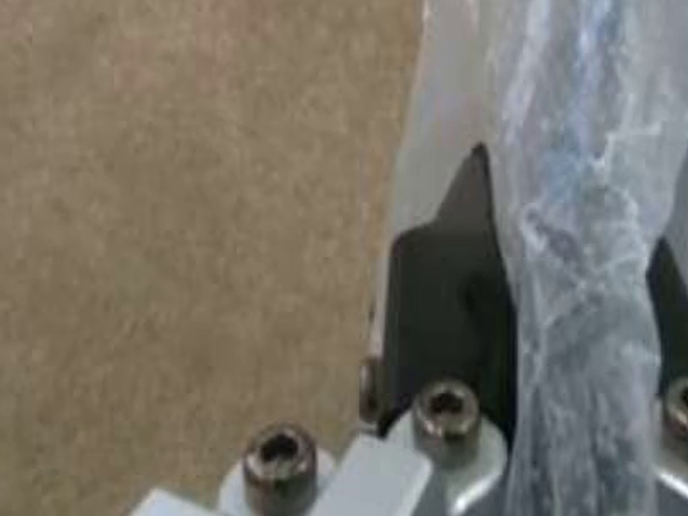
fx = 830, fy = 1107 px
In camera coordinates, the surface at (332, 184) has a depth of 53.5 centimeters.
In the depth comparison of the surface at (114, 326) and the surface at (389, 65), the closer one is the surface at (114, 326).
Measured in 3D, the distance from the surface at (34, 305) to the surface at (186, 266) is 8.0 centimeters.
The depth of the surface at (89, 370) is 45.3 centimeters.
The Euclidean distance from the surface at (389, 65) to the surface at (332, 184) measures 9.3 centimeters.
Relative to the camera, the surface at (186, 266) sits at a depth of 49.0 centimeters.
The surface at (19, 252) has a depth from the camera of 47.2 centimeters.
